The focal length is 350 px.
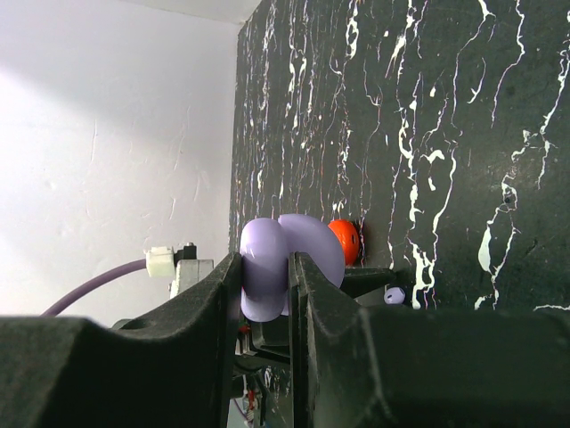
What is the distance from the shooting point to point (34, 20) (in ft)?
2.416

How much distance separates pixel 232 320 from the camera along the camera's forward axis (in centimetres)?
10.8

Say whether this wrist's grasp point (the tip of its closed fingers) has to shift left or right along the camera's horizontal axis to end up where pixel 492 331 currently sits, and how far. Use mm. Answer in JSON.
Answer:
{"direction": "right", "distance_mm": 28}

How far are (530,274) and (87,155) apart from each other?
2.882 feet

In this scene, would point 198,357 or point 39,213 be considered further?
point 39,213

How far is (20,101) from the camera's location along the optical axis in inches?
29.59

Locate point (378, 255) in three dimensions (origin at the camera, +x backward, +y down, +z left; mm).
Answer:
(-317, 34, -84)

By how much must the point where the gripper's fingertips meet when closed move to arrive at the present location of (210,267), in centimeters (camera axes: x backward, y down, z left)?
(-8.3, 1.6, 4.2)

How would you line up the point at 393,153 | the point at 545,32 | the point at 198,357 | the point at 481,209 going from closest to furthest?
the point at 198,357 → the point at 545,32 → the point at 481,209 → the point at 393,153

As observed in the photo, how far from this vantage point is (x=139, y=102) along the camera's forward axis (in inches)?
32.66

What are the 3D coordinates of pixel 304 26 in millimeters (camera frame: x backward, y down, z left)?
(-481, -264, -26)

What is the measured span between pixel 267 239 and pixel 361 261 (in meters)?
0.216

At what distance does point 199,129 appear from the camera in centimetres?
88.3

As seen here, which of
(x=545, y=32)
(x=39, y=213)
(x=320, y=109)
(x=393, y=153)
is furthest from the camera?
(x=39, y=213)

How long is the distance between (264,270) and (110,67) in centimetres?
84.9

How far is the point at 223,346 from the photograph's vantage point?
93mm

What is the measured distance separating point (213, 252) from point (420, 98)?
0.765 m

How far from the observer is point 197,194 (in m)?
0.909

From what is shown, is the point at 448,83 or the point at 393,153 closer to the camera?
the point at 448,83

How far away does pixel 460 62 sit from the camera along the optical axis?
0.766 feet

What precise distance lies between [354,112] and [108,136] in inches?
26.60

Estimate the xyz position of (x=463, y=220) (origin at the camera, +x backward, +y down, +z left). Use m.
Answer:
(-0.230, 0.002, -0.117)

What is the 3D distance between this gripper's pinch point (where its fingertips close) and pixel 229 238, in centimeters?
79.3

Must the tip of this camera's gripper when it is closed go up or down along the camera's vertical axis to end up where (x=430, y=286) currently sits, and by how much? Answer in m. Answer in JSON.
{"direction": "down", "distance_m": 0.034}

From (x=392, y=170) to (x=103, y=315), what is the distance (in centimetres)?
85.2

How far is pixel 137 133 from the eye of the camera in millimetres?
838

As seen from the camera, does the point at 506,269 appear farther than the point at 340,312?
Yes
